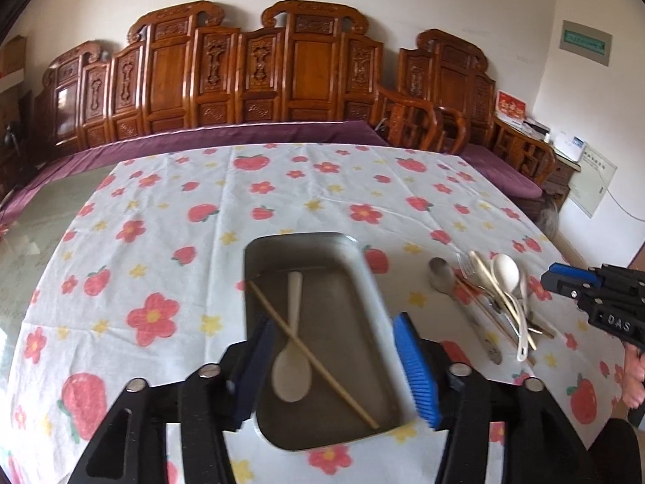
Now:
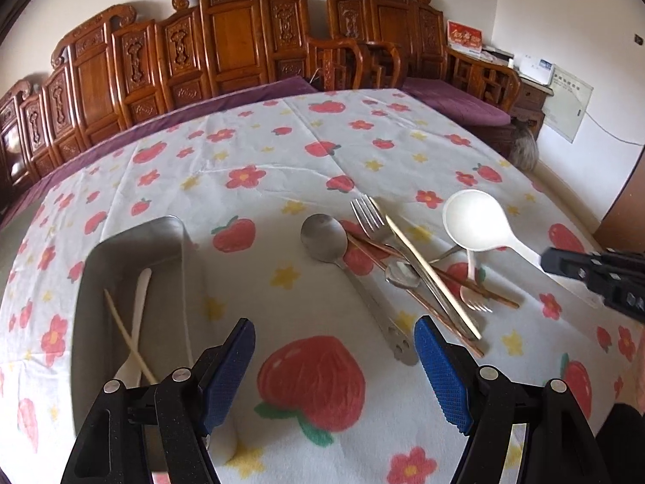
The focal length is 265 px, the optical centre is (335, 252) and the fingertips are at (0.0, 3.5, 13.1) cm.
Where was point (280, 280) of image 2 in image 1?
[414, 300]
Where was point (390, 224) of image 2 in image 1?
[480, 273]
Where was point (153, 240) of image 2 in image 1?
[312, 249]
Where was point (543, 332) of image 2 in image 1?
[567, 357]
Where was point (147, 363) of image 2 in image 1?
[313, 353]
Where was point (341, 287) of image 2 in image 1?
[454, 310]
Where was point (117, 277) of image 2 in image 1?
[255, 273]
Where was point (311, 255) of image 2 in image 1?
[433, 286]
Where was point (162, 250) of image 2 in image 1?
[315, 260]
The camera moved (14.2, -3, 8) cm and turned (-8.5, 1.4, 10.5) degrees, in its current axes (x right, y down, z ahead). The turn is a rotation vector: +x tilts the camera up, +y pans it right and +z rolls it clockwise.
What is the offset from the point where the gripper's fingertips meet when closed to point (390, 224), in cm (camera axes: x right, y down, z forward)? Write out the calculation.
Same point in image 1: (480, 273)
Lens distortion: too large to triangulate
Depth by eye: about 27.1 cm
Right of the camera: about 5.8 cm
Down from the camera: about -3.0 cm
From the fingertips = (right, down, depth) - fingertips = (5.8, -3.0, 27.1) - (0.0, 3.5, 13.1) = (5.8, -6.5, 14.0) cm
Between the fingers? no
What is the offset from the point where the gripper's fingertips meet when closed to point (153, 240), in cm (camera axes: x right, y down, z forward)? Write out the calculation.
Same point in image 1: (312, 249)
Lens distortion: too large to triangulate
Depth by eye: about 21.4 cm
Right of the camera: about -17.7 cm
Down from the camera: about -1.2 cm
From the fingertips = (right, down, depth) - fingertips = (-17.7, -1.2, 21.4) - (0.0, 3.5, 13.1) = (-17.7, -4.7, 8.3) cm
Between the fingers? no
